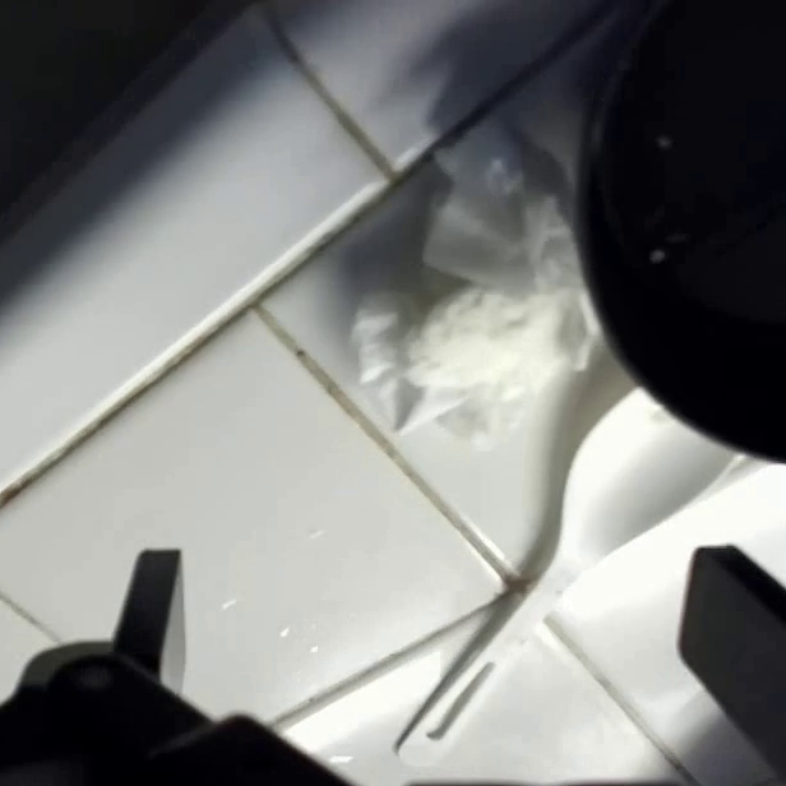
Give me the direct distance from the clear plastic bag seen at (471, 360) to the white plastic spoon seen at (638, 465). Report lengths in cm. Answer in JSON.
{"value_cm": 4.7}

